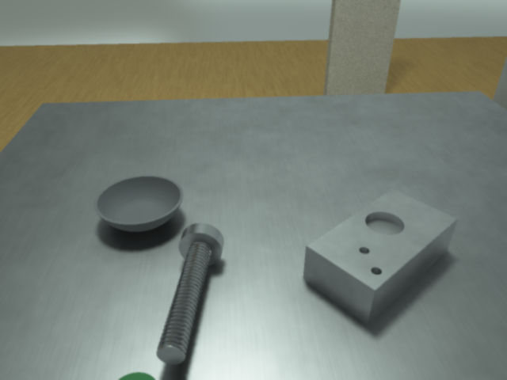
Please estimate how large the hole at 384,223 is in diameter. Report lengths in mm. 33
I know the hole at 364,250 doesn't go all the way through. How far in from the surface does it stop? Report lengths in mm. 5
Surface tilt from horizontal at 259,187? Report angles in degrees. 0
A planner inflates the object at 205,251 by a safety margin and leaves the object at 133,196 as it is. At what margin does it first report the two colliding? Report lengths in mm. 31
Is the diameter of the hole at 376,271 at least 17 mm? no
